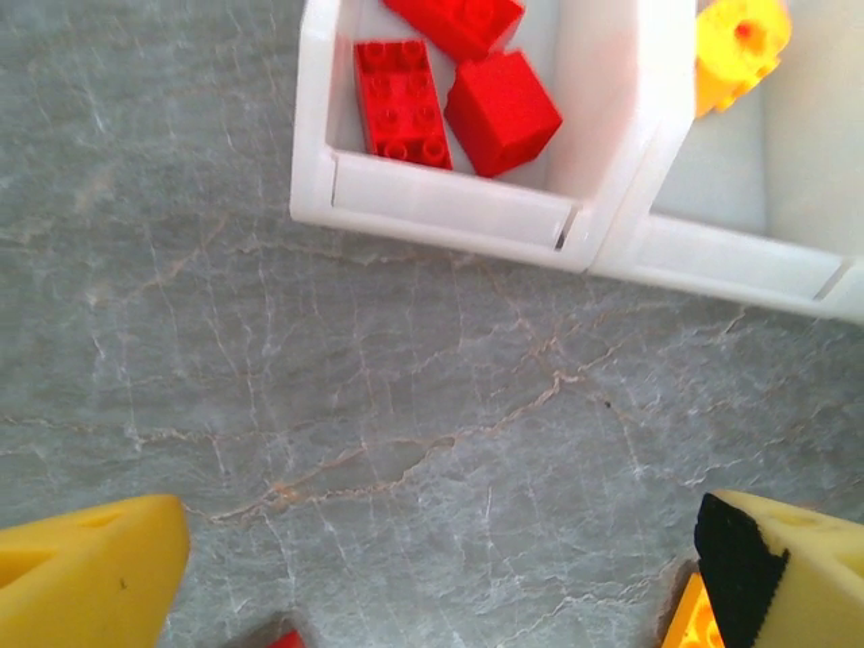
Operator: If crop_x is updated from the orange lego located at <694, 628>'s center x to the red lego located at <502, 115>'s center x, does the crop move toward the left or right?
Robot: Left
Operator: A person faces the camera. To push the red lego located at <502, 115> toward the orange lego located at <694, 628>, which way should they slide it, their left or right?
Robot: Left
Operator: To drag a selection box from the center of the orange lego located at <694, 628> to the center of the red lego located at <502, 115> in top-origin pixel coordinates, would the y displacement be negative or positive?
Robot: Negative
